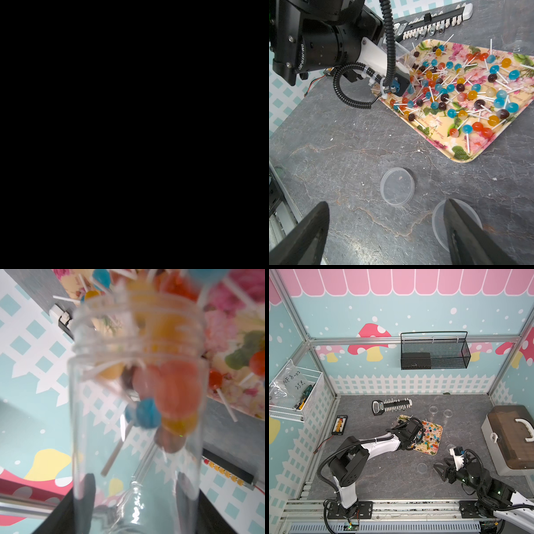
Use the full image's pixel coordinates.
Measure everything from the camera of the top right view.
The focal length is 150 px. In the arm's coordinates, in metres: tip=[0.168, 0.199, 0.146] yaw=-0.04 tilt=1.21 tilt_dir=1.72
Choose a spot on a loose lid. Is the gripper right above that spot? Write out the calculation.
Loose lid: at (397, 187)
Spot straight below the gripper: (432, 238)
Error right in the picture ≈ -0.044 m
Error up in the picture ≈ 0.066 m
Picture right, in the arm's axes = (cos(yaw), sin(yaw)) = (cos(-0.04), sin(-0.04)) = (0.999, -0.040)
Picture up, in the arm's axes = (-sin(yaw), cos(yaw)) = (0.040, 0.999)
Move = error right × picture right + error up × picture up = -0.044 × (0.999, -0.040) + 0.066 × (0.040, 0.999) = (-0.041, 0.068) m
Target = tip + move = (0.168, 0.199) + (-0.041, 0.068) = (0.127, 0.267) m
Distance to move = √((-0.041)² + 0.068²) = 0.079 m
Lined up (within 0.02 m)? 0.079 ≥ 0.02, so no
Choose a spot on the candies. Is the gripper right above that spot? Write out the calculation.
Candies: at (460, 96)
Spot straight below the gripper: (432, 238)
Error right in the picture ≈ 0.091 m
Error up in the picture ≈ 0.192 m
Picture right, in the arm's axes = (cos(yaw), sin(yaw)) = (cos(-0.04), sin(-0.04)) = (0.999, -0.040)
Picture up, in the arm's axes = (-sin(yaw), cos(yaw)) = (0.040, 0.999)
Move = error right × picture right + error up × picture up = 0.091 × (0.999, -0.040) + 0.192 × (0.040, 0.999) = (0.099, 0.188) m
Target = tip + move = (0.168, 0.199) + (0.099, 0.188) = (0.267, 0.387) m
Distance to move = √(0.099² + 0.188²) = 0.212 m
Lined up (within 0.02 m)? 0.212 ≥ 0.02, so no
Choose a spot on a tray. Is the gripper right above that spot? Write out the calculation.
Tray: at (458, 153)
Spot straight below the gripper: (432, 238)
Error right in the picture ≈ 0.059 m
Error up in the picture ≈ 0.097 m
Picture right, in the arm's axes = (cos(yaw), sin(yaw)) = (cos(-0.04), sin(-0.04)) = (0.999, -0.040)
Picture up, in the arm's axes = (-sin(yaw), cos(yaw)) = (0.040, 0.999)
Move = error right × picture right + error up × picture up = 0.059 × (0.999, -0.040) + 0.097 × (0.040, 0.999) = (0.063, 0.095) m
Target = tip + move = (0.168, 0.199) + (0.063, 0.095) = (0.231, 0.294) m
Distance to move = √(0.063² + 0.095²) = 0.114 m
Lined up (within 0.02 m)? 0.114 ≥ 0.02, so no
